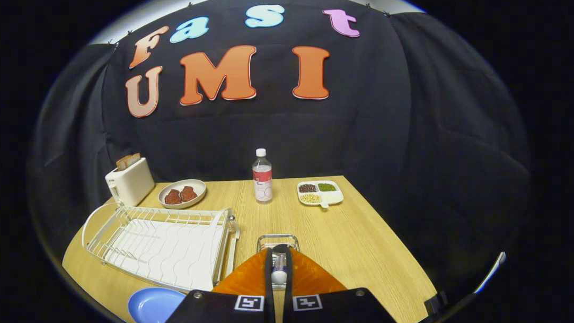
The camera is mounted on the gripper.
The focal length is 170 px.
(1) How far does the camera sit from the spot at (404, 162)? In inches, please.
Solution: The depth is 26.3 in.
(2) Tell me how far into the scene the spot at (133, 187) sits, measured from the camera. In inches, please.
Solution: It's 17.2 in away.
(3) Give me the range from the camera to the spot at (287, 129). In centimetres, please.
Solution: About 71.6 cm from the camera.
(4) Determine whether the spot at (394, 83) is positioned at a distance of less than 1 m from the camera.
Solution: Yep
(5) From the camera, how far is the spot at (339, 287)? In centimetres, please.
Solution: 7.0 cm, roughly.
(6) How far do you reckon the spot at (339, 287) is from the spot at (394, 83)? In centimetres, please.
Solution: Close to 85.7 cm.
